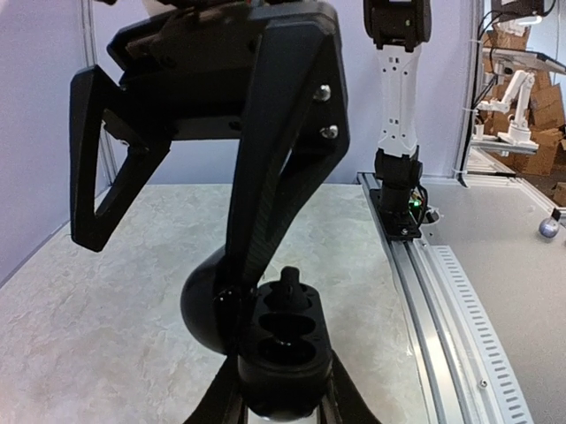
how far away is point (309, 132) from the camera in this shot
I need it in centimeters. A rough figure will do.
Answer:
11 cm
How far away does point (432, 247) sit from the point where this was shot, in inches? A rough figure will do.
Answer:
19 in
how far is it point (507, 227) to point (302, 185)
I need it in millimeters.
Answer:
643 mm
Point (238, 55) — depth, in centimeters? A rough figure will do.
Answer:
10 cm
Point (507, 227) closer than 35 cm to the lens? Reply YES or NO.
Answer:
NO
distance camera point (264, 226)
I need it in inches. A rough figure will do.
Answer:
3 in
